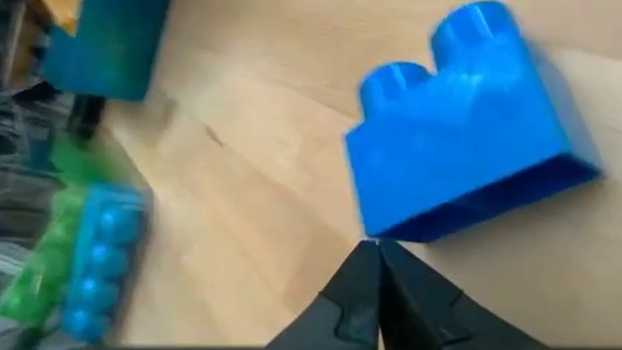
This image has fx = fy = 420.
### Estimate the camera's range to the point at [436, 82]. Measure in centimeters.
11.8cm

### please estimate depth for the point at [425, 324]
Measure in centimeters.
6.5cm

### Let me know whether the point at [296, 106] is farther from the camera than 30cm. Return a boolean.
false

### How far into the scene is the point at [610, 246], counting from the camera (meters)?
0.104m

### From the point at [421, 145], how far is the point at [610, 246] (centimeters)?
5.6cm

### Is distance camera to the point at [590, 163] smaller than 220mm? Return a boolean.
true

